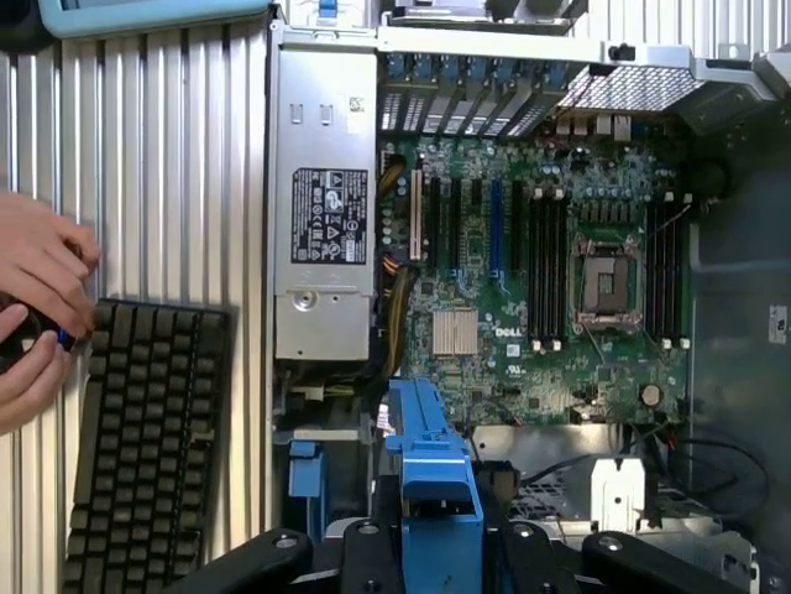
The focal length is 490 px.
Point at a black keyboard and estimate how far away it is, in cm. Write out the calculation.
Pixel: (161, 358)
Endpoints: (80, 444), (211, 460)
Apparent size = sqrt((211 - 80)^2 + (460 - 444)^2) = 132 px
Physical size ≈ 12.3 cm
Depth = focal length * physical size / apparent size = 490 * 12.3 / 132 = 45.7 cm
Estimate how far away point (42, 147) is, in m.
0.479
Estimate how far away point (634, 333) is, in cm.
49.9
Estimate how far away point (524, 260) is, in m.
0.489
